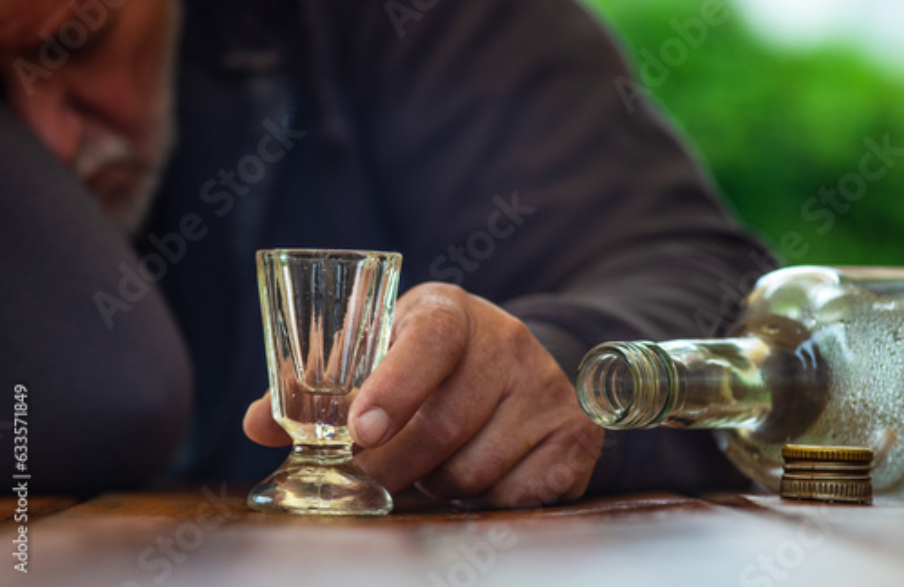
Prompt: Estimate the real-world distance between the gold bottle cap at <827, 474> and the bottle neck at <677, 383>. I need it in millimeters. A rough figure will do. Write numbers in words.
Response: Seventy-six millimetres.

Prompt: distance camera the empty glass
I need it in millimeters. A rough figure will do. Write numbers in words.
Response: Six hundred sixteen millimetres.

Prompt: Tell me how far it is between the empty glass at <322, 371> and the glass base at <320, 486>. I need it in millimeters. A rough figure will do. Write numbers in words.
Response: Forty-two millimetres.

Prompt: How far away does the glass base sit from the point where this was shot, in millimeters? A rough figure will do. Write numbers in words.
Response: Six hundred twenty-four millimetres.

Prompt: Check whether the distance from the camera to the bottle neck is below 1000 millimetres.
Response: Yes.

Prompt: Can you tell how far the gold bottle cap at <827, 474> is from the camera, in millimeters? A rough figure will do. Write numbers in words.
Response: Six hundred fifty-seven millimetres.

